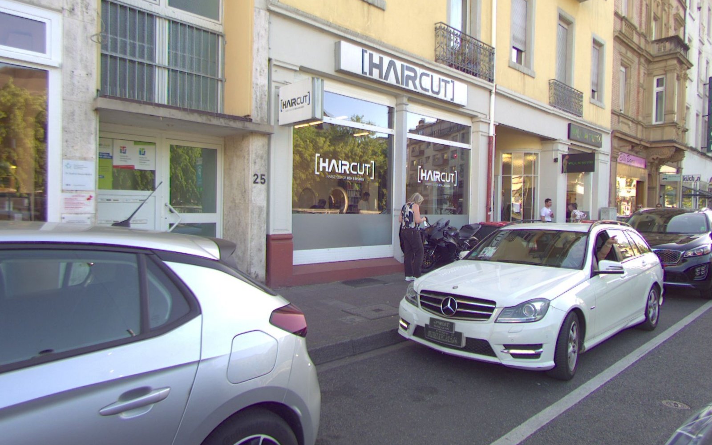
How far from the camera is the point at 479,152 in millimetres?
11380

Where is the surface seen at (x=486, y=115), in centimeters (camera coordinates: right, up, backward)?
(329, 260, -1131)

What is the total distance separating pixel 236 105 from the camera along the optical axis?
23.3ft

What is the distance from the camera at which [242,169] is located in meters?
6.97

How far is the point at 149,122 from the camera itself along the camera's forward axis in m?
6.34

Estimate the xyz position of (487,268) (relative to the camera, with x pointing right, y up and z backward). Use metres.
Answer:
(1.41, -0.47, -4.84)

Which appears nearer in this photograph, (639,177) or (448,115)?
(448,115)

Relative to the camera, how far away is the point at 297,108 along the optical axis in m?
6.77

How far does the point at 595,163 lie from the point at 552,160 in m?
3.60

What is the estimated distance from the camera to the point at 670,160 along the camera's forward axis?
2341cm

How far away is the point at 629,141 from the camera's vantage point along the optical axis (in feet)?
62.6

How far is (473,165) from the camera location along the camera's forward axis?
11499 mm

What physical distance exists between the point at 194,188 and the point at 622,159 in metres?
17.1

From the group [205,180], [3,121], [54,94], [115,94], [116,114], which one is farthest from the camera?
[3,121]

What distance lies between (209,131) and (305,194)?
7003 mm

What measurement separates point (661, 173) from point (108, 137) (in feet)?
80.7

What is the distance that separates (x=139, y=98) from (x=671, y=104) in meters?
22.7

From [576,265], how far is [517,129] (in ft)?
35.9

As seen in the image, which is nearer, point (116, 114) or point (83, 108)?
point (83, 108)

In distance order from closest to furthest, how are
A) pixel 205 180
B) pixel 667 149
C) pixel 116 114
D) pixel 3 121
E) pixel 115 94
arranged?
pixel 116 114 → pixel 115 94 → pixel 205 180 → pixel 3 121 → pixel 667 149

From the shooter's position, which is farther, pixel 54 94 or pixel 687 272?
pixel 687 272

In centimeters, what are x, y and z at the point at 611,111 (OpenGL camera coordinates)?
(996, 419, -1762)

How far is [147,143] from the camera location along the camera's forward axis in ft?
21.5
